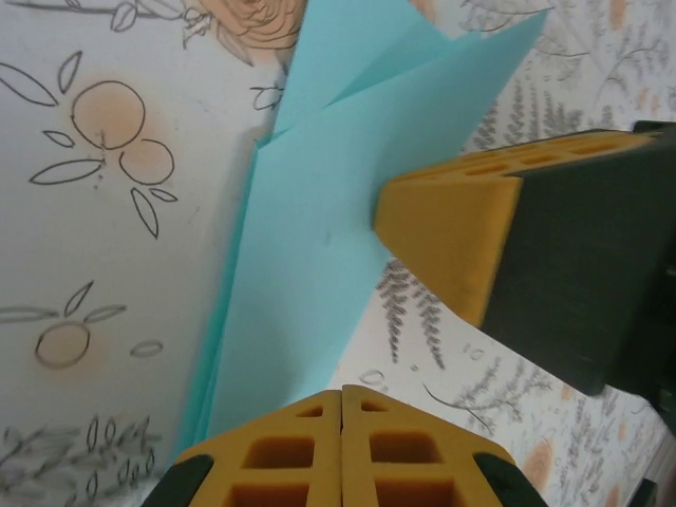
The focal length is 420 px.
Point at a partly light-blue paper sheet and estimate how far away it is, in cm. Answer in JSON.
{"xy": [386, 97], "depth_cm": 11.2}
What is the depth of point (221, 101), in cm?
8.7
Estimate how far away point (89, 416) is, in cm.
7.8
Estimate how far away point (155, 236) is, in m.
0.082
